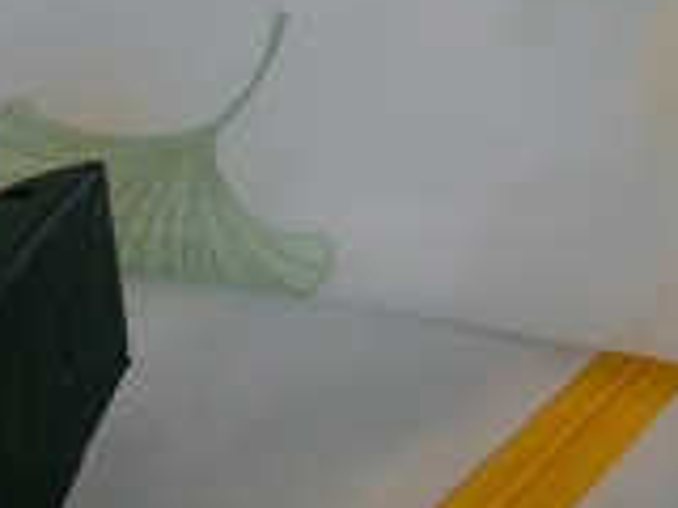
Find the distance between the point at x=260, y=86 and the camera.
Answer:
Looks like 0.151 metres.
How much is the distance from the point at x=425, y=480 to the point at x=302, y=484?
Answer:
About 0.017 metres.
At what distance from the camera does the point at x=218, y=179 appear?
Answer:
0.142 metres or so.
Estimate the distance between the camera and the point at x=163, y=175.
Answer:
That's 0.142 metres.
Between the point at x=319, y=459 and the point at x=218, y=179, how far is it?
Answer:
I get 0.046 metres.
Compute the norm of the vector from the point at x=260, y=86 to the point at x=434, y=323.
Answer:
Straight line: 0.049 metres.
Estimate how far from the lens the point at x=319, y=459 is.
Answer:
About 0.124 metres.
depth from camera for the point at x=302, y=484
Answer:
Roughly 0.122 metres.
